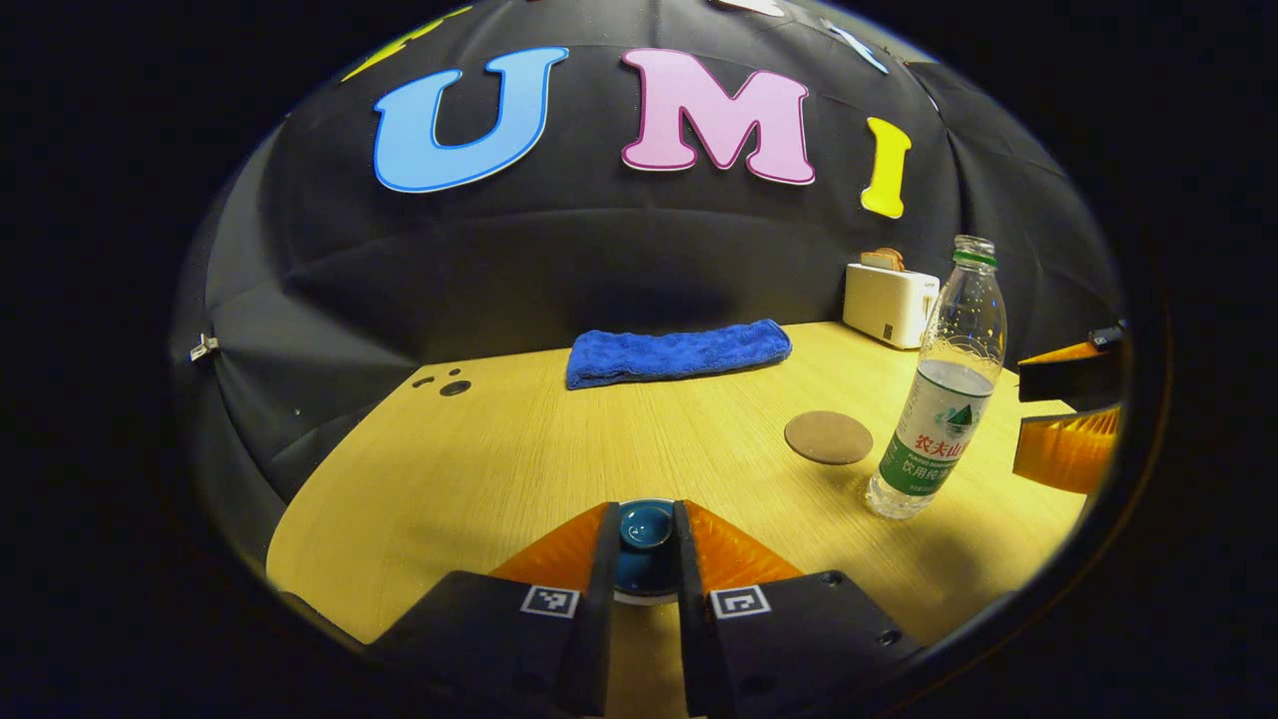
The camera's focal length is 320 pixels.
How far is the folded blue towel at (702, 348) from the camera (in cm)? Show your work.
Real size ≈ 33.3 cm
Opposite edges: (568, 361), (789, 340)
Apparent size = √((789 − 568)² + (361 − 340)²) = 222 px
Depth = focal length × real size / apparent size = 320 × 33.3 / 222 = 48.0 cm
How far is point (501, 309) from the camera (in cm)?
49.6
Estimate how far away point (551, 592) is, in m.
0.07
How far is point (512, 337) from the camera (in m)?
0.53
